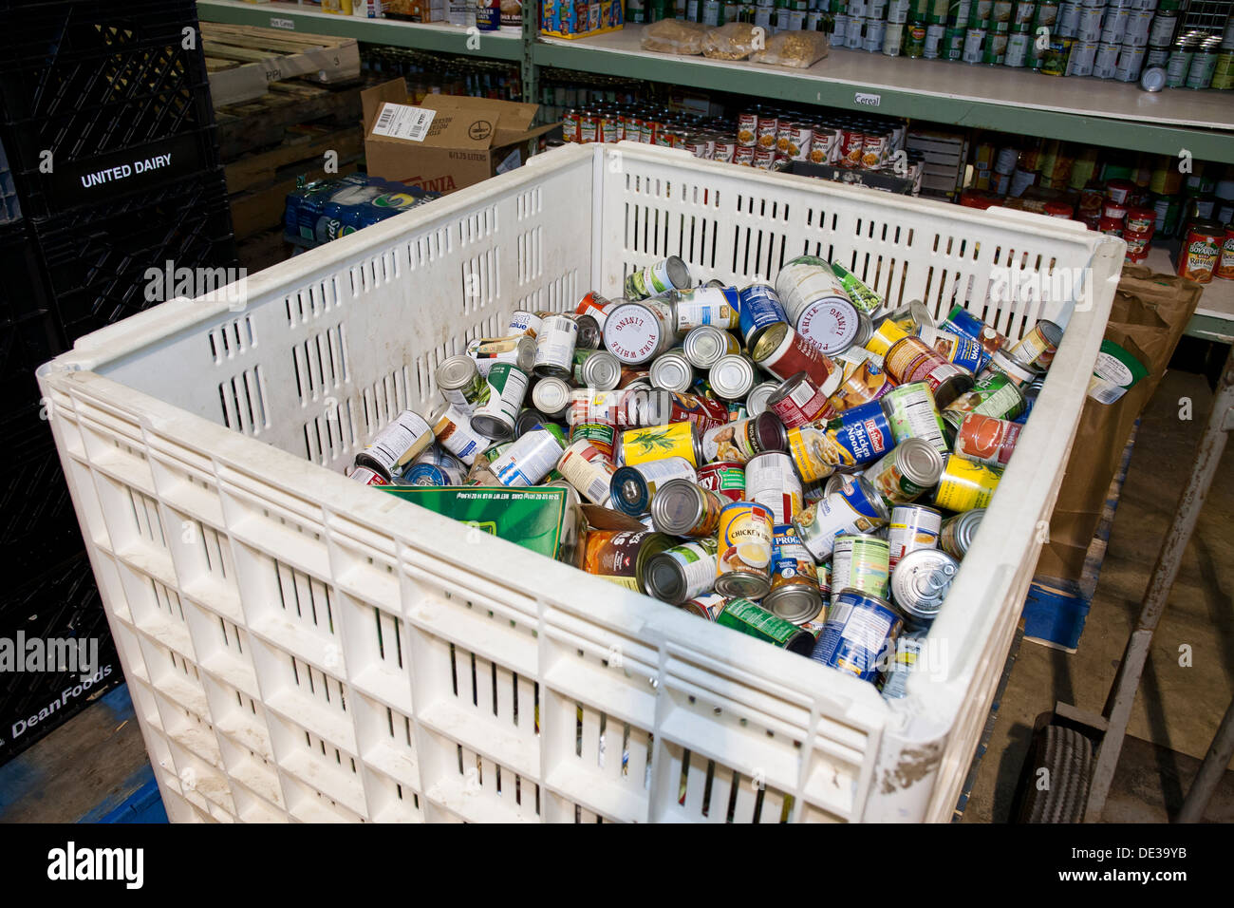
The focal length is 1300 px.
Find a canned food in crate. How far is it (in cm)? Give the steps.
Position in the image: (744, 550)
Edge pixels: (743, 595), (747, 501)
Size in pixels = √((747 − 743)² + (595 − 501)²) = 94 px
Real size ≈ 11.3 cm
Depth = focal length × real size ÷ size in pixels = 1300 × 11.3 ÷ 94 = 156.3 cm
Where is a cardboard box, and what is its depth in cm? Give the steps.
Position in the image: (447, 139)
Edge pixels: (365, 136), (555, 126)
Size in pixels = √((555 − 365)² + (136 − 126)²) = 190 px
Real size ≈ 39.8 cm
Depth = focal length × real size ÷ size in pixels = 1300 × 39.8 ÷ 190 = 272.3 cm
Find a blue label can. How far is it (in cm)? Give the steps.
Position in the image: (858, 633)
Edge pixels: (838, 669), (879, 598)
Size in pixels = √((879 − 838)² + (669 − 598)²) = 82 px
Real size ≈ 8.5 cm
Depth = focal length × real size ÷ size in pixels = 1300 × 8.5 ÷ 82 = 134.8 cm
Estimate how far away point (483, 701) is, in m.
1.174
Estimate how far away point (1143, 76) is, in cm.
280.4
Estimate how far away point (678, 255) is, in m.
2.116
